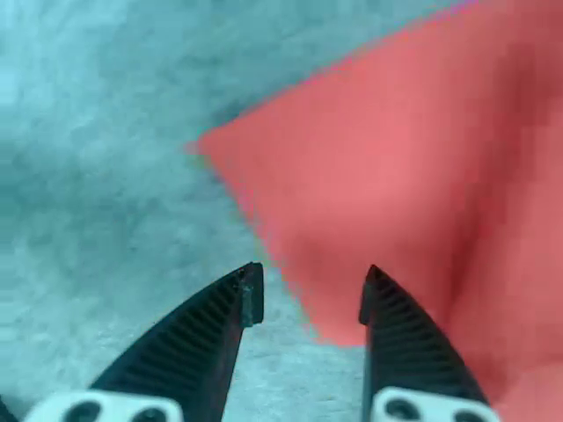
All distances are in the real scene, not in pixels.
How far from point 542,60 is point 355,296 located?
0.108 metres

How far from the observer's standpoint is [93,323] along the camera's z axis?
18.2 centimetres

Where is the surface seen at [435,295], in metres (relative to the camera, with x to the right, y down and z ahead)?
(0.061, 0.035, 0.166)

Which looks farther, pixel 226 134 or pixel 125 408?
pixel 226 134

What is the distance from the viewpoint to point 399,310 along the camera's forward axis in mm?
106

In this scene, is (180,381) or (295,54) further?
(295,54)

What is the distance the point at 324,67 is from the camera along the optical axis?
0.126 m

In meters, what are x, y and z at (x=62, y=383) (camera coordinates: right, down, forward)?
(-0.117, 0.089, 0.204)

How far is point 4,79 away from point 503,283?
191 mm

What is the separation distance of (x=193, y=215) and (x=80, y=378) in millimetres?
118

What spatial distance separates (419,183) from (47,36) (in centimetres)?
13.1

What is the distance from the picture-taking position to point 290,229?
0.505 feet

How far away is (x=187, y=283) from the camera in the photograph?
17.0 centimetres

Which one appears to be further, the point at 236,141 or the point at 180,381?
the point at 236,141

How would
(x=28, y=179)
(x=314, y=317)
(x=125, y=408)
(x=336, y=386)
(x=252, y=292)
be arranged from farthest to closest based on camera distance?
(x=336, y=386), (x=314, y=317), (x=28, y=179), (x=252, y=292), (x=125, y=408)

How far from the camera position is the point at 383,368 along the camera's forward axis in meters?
0.085

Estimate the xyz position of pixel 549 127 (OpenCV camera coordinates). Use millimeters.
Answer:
(85, -28, 131)

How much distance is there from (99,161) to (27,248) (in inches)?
2.11

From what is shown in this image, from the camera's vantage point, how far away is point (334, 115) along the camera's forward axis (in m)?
0.133

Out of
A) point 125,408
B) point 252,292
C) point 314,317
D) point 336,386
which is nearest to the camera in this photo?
point 125,408

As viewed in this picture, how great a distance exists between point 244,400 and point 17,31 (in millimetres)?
185

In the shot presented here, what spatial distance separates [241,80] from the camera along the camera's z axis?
0.129 metres

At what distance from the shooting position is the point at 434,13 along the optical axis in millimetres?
119
